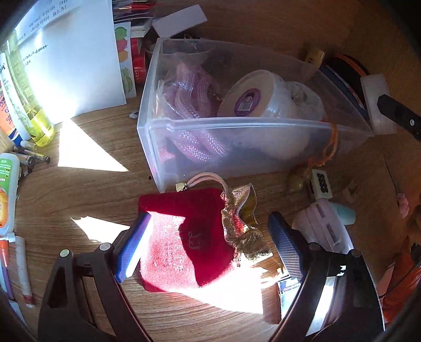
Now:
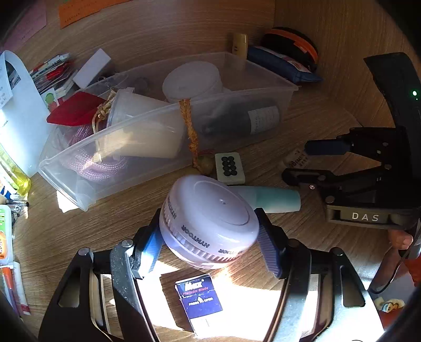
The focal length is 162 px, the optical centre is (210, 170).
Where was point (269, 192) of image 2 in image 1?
[341, 212]
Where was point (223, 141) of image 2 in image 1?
hidden
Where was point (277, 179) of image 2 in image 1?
[341, 201]
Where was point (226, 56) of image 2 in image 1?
[315, 71]
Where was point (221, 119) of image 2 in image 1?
hidden
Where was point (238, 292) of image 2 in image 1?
hidden
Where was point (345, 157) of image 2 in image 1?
[376, 196]
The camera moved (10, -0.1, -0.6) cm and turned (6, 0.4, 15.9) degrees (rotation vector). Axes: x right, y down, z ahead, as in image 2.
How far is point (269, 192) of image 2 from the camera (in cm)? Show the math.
Same point in image 1: (341, 212)
Lens distortion: too large to triangulate
Estimated depth: about 13.1 cm
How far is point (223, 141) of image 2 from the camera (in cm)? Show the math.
Same point in image 1: hidden, so can't triangulate
Estimated depth: about 15.8 cm
